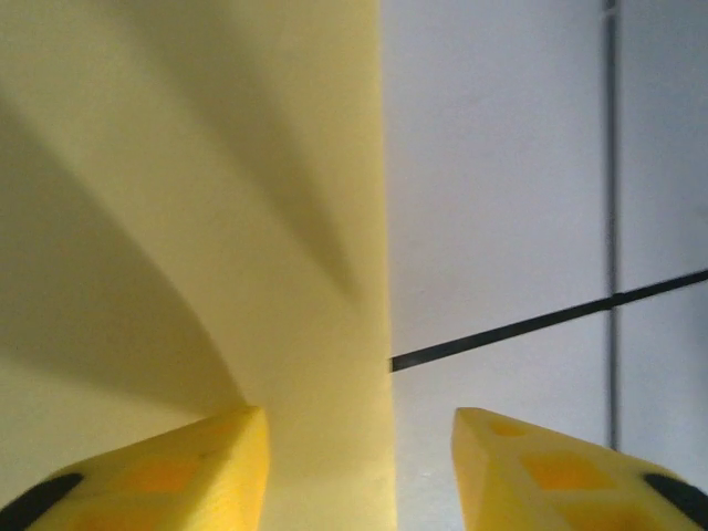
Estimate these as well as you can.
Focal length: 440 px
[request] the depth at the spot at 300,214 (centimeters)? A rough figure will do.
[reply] 10 cm
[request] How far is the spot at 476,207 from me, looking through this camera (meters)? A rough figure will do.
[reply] 0.11 m
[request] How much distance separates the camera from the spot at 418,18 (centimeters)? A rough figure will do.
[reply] 10 cm
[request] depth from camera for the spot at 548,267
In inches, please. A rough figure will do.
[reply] 5 in
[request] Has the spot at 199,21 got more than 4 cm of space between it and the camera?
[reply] yes
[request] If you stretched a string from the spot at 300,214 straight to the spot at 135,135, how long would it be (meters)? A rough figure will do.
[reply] 0.04 m
